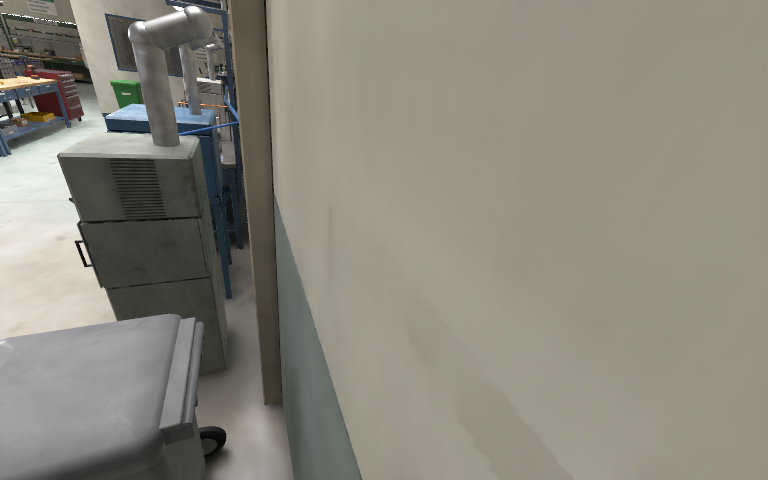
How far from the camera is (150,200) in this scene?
4.197 feet

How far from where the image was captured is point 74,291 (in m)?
2.29

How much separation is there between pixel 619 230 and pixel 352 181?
25.4cm

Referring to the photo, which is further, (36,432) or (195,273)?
(195,273)

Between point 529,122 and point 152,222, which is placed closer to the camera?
point 529,122

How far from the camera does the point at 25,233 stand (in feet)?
9.35

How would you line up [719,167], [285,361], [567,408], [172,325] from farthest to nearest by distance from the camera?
1. [285,361]
2. [172,325]
3. [567,408]
4. [719,167]

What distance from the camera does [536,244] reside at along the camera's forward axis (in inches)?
4.75

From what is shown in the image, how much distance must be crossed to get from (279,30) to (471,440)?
84.0 cm

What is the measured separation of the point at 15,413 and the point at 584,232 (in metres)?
1.19

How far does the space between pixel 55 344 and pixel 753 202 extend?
1.36 metres

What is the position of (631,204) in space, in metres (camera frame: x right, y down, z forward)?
(0.072, -0.010, 0.090)

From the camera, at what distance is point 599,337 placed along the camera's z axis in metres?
0.10

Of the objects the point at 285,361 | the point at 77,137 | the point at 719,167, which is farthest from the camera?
the point at 77,137

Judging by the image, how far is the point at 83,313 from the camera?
2.12 m

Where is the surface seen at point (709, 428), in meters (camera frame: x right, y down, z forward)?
(0.083, 0.048, 0.078)

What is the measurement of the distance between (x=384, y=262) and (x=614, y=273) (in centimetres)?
17.8

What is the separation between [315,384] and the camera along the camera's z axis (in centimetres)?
63.1

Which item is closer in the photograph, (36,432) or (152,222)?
(36,432)

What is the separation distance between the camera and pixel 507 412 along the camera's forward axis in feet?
0.47

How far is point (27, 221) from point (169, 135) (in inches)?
122.17

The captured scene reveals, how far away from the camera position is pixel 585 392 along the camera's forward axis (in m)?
0.11

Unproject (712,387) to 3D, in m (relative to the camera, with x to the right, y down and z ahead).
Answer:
(0.082, 0.037, 0.077)
